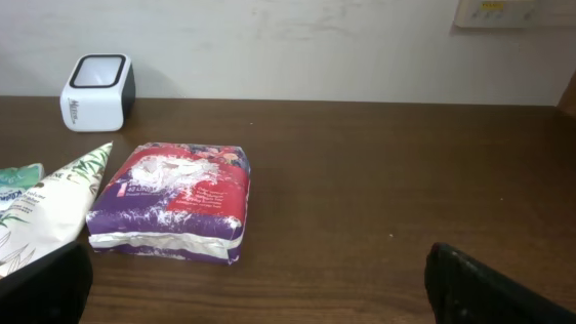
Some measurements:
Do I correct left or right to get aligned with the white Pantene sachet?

left

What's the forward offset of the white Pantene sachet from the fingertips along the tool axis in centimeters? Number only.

16.1

